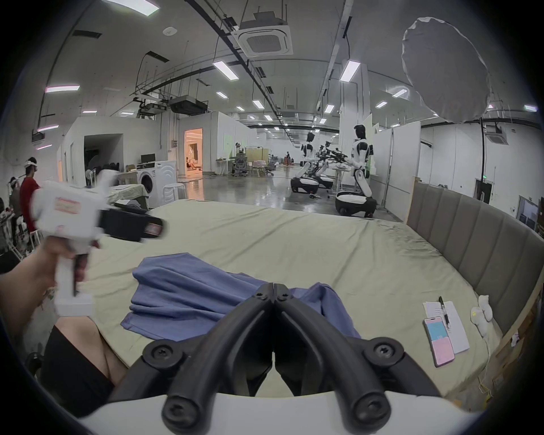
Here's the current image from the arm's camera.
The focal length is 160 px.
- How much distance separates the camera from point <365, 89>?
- 4167 millimeters
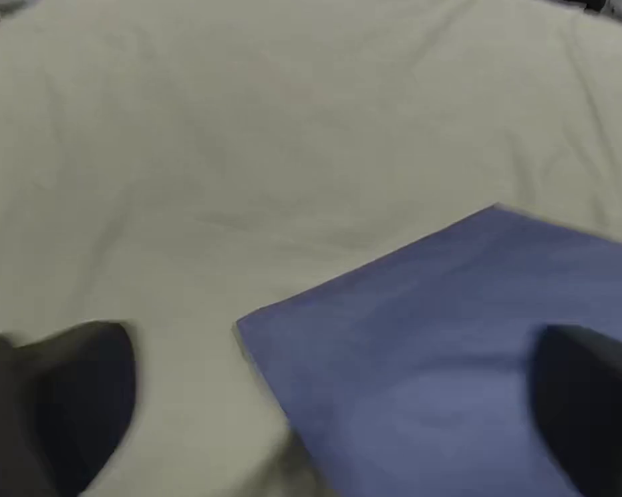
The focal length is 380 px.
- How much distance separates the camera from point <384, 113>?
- 321 millimeters
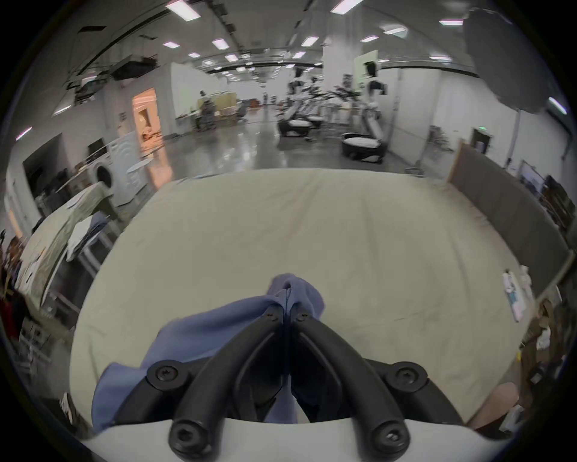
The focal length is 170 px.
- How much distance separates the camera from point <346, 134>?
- 2310 millimeters
